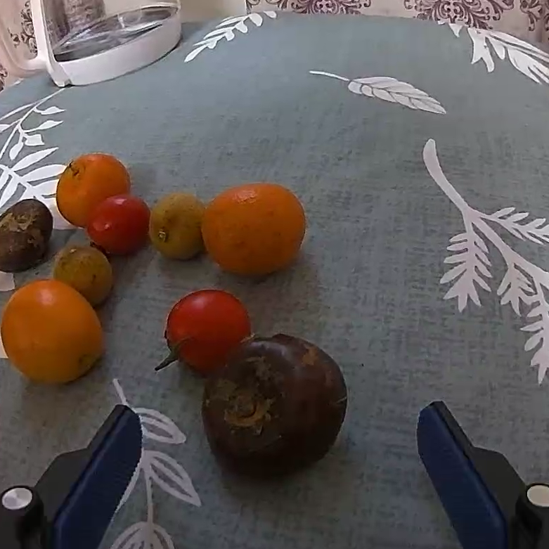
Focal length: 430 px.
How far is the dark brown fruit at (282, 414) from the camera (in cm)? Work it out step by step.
True size ≈ 3.8 cm
Opposite edges: (226, 362), (324, 454)
Apparent size = √((324 − 226)² + (454 − 362)²) = 134 px
Distance from the camera = focal length × true size / apparent size = 430 × 3.8 / 134 = 12.2 cm
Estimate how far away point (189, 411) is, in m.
0.138
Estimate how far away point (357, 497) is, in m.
0.114
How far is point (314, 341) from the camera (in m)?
0.151
